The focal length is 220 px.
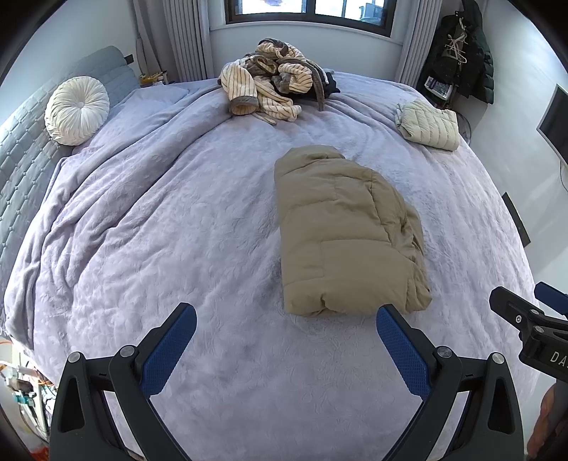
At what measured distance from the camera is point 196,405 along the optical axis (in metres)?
0.30

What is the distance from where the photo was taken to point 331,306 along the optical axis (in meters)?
0.30

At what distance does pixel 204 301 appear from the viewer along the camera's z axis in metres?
0.40

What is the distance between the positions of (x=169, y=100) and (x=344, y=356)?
3.988ft

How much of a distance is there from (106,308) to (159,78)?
1.68 meters

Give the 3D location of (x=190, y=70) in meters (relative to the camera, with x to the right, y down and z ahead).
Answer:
(-0.670, -1.230, 1.107)

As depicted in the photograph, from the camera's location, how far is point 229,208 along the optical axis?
514mm

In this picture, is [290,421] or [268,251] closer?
[290,421]

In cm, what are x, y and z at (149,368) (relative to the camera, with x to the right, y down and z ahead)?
(-5.0, 4.6, 6.1)

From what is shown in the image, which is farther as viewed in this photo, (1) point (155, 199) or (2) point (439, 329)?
(1) point (155, 199)

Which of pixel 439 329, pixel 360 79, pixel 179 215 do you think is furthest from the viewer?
pixel 360 79

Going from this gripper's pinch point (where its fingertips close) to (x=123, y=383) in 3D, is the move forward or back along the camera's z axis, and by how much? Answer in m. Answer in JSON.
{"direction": "back", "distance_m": 0.083}

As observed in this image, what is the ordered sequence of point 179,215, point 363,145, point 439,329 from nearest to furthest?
point 439,329
point 179,215
point 363,145

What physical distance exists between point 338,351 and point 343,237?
0.19 metres

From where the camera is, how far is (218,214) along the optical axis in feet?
1.66

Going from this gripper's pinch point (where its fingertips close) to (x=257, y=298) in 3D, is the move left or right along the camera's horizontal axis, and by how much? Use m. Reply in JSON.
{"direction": "left", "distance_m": 0.050}

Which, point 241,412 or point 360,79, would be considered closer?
point 241,412

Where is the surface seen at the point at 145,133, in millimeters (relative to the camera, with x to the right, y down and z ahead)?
(-538, -427, 655)

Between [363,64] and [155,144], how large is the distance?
5.559ft

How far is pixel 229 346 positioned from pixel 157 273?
22.6cm

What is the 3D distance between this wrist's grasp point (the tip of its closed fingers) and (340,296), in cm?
18.9

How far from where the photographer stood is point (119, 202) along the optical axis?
486mm

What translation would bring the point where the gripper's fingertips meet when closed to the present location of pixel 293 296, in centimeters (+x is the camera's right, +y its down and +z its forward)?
(1.3, 4.3, 18.8)

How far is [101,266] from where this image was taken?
0.42m

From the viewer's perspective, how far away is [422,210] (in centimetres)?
51.0

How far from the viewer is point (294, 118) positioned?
2.229ft

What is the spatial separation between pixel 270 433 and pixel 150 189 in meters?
0.66
